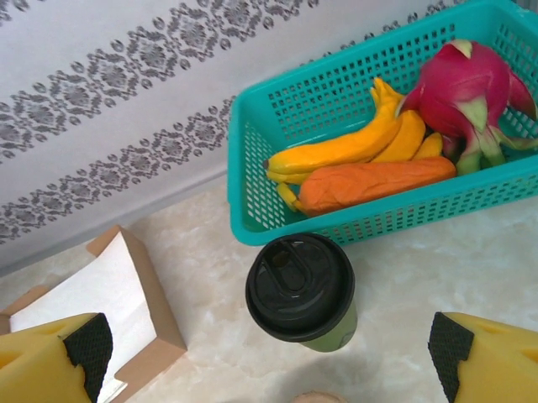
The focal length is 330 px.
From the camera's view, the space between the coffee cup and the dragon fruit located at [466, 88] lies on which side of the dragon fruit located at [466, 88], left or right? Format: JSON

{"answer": "left"}

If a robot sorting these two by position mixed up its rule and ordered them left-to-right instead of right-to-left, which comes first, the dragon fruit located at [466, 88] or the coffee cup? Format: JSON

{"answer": "the coffee cup"}

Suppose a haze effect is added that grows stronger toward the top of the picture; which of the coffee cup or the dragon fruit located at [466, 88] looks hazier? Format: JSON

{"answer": "the dragon fruit"}

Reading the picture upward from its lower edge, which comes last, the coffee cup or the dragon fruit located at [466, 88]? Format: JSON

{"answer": "the dragon fruit"}

